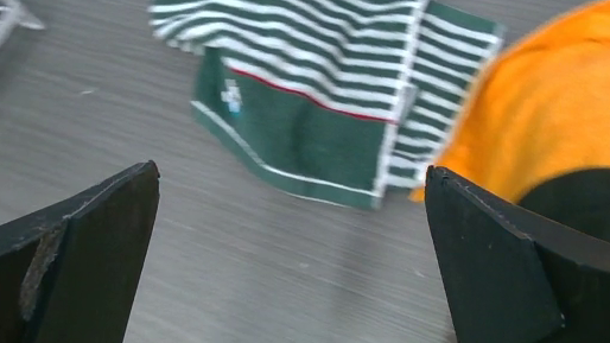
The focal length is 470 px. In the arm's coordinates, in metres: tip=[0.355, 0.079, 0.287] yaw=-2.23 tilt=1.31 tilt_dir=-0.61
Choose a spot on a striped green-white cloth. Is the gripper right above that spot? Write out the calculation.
Striped green-white cloth: at (338, 75)
Where the gripper would land: (355, 272)
Error right in the image ≈ -0.006 m
Error up in the image ≈ 0.175 m
Image right, in the arm's axes = (cos(yaw), sin(yaw)) = (cos(-2.23), sin(-2.23)) = (-0.612, -0.790)
Image up, in the arm's axes = (-sin(yaw), cos(yaw)) = (0.790, -0.612)
Move = error right × image right + error up × image up = -0.006 × (-0.612, -0.790) + 0.175 × (0.790, -0.612) = (0.142, -0.102) m
Goal = tip + move = (0.355, 0.079) + (0.142, -0.102) = (0.497, -0.023) m
Length of the move = √(0.142² + (-0.102)²) = 0.175 m
Lined up (within 0.02 m)? 0.175 ≥ 0.02, so no
